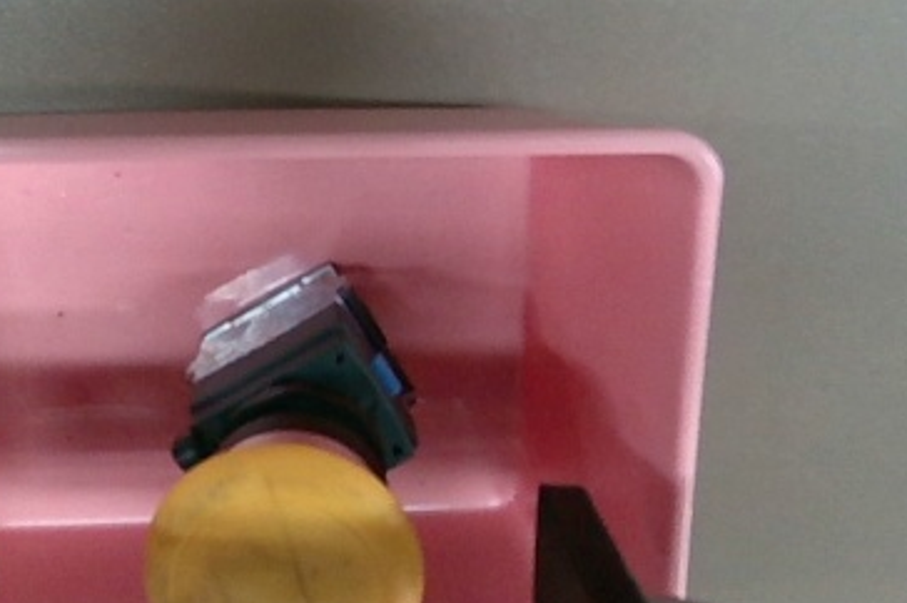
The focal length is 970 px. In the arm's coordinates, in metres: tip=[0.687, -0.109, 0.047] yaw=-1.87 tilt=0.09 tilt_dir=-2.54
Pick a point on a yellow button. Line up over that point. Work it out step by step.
Yellow button: at (282, 576)
Going straight down, the gripper lands at: (269, 511)
Error right in the image ≈ 0.001 m
Error up in the image ≈ 0.009 m, ignoring height (the point only appears below the landing spot because of the viewpoint)
Image right, in the arm's axes = (cos(yaw), sin(yaw)) = (cos(-1.87), sin(-1.87)) = (-0.295, -0.956)
Image up, in the arm's axes = (-sin(yaw), cos(yaw)) = (0.956, -0.295)
Move = error right × image right + error up × image up = 0.001 × (-0.295, -0.956) + 0.009 × (0.956, -0.295) = (0.008, -0.004) m
Target = tip + move = (0.687, -0.109) + (0.008, -0.004) = (0.695, -0.113) m
Distance to move = √(0.008² + (-0.004)²) = 0.009 m
Lined up before the move (within 0.02 m)? 0.009 < 0.02, so yes
